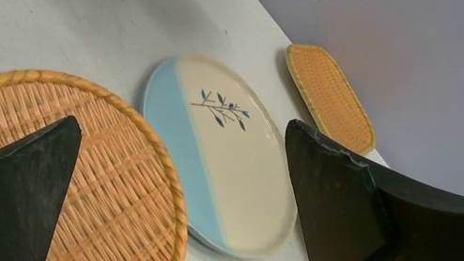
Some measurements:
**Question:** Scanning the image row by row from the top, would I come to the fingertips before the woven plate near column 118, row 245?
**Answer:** yes

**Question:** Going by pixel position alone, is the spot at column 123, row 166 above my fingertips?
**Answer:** no

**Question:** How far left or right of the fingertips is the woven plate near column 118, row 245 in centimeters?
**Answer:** 4 cm left

